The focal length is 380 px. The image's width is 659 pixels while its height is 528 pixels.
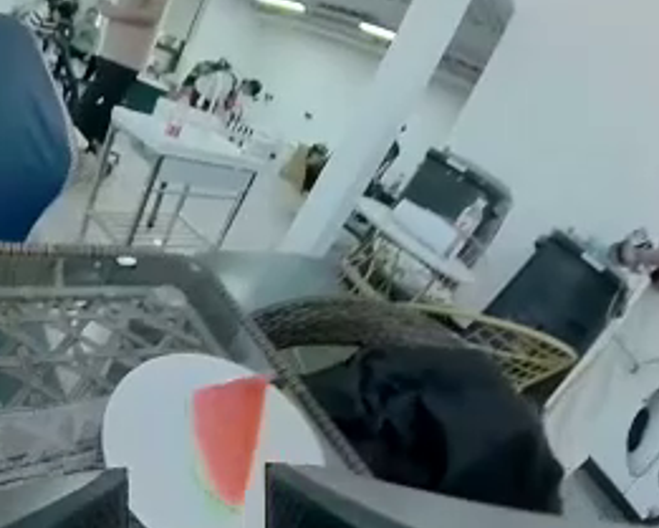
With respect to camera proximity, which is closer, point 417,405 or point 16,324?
point 16,324

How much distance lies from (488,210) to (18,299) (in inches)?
98.16

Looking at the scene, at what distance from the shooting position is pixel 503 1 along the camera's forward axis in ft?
9.189

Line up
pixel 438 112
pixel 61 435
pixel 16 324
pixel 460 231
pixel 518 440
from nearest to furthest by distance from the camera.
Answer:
pixel 61 435 < pixel 16 324 < pixel 518 440 < pixel 460 231 < pixel 438 112

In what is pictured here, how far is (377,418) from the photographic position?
558 mm

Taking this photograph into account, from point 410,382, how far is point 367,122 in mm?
2176

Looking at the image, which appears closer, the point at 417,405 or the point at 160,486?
the point at 160,486

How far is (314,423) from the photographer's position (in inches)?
12.77

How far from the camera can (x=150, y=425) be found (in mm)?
213

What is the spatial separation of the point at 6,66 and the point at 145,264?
1.272ft

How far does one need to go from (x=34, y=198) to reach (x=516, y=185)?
2960 millimetres

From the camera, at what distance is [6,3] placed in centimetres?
354.9

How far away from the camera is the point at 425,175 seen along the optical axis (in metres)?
2.477

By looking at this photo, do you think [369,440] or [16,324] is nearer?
[16,324]

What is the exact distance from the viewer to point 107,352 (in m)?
0.256

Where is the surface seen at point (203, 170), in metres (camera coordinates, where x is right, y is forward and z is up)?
(-0.576, 1.720, 0.453)

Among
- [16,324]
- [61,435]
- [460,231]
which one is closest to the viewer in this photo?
[61,435]

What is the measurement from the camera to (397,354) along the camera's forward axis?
626 millimetres

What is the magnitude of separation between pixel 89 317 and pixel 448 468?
52.2 cm

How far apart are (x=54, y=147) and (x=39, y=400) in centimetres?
44.9

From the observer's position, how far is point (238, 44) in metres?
6.361

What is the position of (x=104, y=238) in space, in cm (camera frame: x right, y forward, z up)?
(-123.7, 188.1, 15.7)

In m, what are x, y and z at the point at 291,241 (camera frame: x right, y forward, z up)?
(-0.268, 2.815, 0.167)
